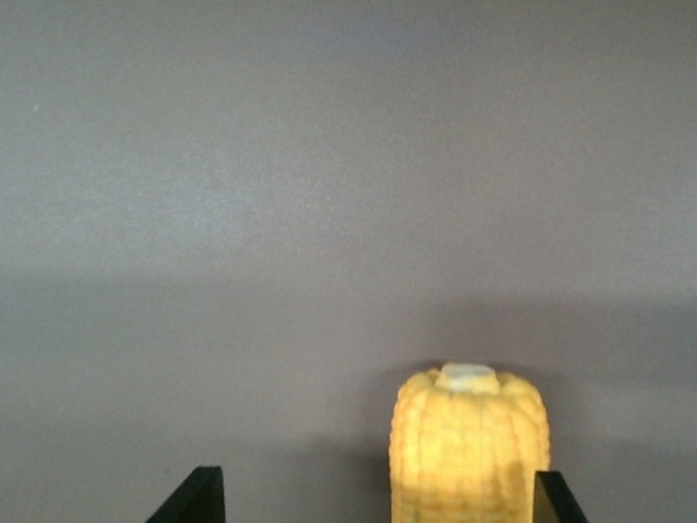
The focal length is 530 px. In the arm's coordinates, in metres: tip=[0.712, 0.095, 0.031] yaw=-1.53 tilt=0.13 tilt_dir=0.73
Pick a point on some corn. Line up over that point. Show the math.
Corn: pixel (469, 488)
Going straight down, the gripper lands at: (383, 480)
Gap right in the picture ≈ 0.026 m
Gap up in the picture ≈ 0.003 m
Picture right, in the arm's axes = (cos(yaw), sin(yaw)) = (cos(-1.53), sin(-1.53)) = (0.041, -0.999)
Picture up, in the arm's axes = (-sin(yaw), cos(yaw)) = (0.999, 0.041)
Move = gap right · picture right + gap up · picture up = 0.026 · (0.041, -0.999) + 0.003 · (0.999, 0.041) = (0.004, -0.026) m
Goal = tip + move = (0.712, 0.095) + (0.004, -0.026) = (0.716, 0.069) m
Distance to move = √(0.004² + (-0.026)²) = 0.026 m
Lined up before moving (within 0.02 m)? 0.026 ≥ 0.02, so no
